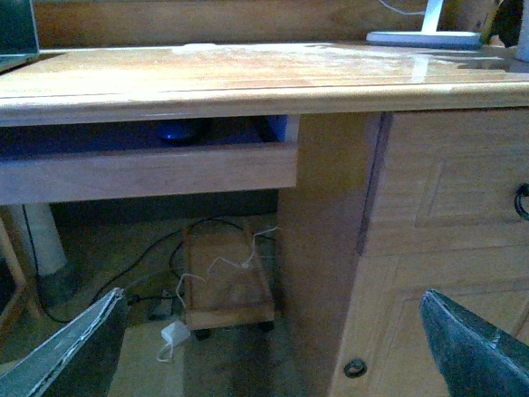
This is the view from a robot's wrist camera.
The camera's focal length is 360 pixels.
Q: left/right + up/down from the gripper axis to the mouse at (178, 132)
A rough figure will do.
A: Left 7 cm; down 4 cm
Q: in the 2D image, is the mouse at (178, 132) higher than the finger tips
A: Yes
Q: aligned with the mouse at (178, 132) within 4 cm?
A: No
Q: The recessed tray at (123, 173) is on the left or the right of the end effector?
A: Left
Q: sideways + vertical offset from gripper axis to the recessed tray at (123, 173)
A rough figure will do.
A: Left 13 cm; down 7 cm
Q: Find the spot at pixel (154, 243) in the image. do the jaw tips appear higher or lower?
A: Lower
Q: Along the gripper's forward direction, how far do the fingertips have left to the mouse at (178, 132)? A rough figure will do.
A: 29 cm
